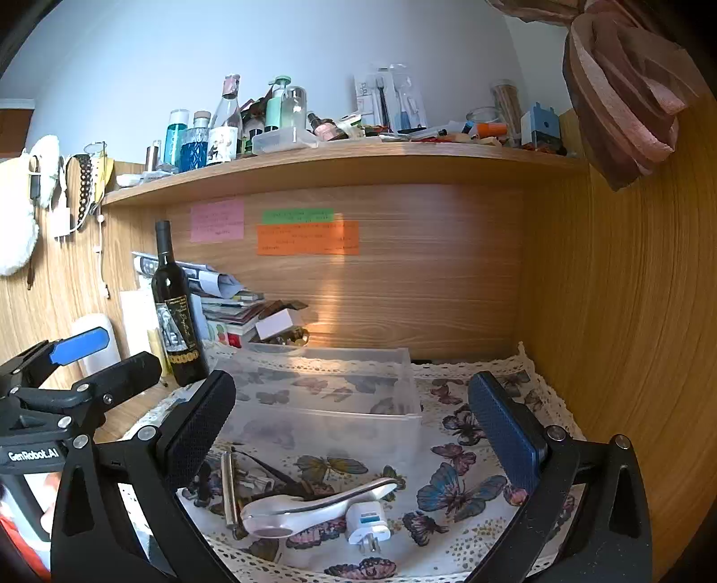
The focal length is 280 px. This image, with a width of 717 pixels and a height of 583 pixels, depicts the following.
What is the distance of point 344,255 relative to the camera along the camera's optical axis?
0.506 m

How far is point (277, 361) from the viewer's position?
0.459 m

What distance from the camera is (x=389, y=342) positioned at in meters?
0.534

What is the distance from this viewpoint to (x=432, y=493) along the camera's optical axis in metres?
0.219

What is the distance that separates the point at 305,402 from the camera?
15.15 inches

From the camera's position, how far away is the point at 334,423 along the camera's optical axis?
0.263m

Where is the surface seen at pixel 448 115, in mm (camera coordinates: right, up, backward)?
(181, 343, -416)

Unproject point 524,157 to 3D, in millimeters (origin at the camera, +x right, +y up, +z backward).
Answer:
(186, 152, -229)

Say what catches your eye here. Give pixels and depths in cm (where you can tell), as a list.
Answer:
- metal rod (229, 487): 21.2 cm
- clear plastic bin (341, 395)
- dark wine bottle (177, 310): 38.4 cm
- white hand mirror (314, 505)
- white plug adapter (365, 525): 16.2 cm
- wooden wall (628, 337)

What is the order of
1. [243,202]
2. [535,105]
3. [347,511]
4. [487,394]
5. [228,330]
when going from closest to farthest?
[487,394] < [347,511] < [535,105] < [228,330] < [243,202]

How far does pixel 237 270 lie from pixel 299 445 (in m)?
0.388

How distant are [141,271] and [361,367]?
18.53 inches

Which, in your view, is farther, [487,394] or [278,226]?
[278,226]

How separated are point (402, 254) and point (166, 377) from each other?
51.1 cm

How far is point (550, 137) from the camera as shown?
259mm

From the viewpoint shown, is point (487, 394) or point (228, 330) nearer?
point (487, 394)

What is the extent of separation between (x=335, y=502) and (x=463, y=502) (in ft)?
0.412

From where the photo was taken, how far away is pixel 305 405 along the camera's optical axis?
38.0cm
